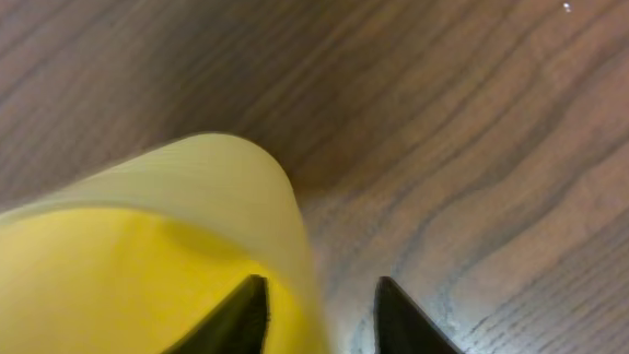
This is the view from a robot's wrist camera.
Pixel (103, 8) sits 15 cm from the camera.
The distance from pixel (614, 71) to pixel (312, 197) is 12 cm.
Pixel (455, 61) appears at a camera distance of 13 cm.
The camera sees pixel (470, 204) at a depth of 14 cm.
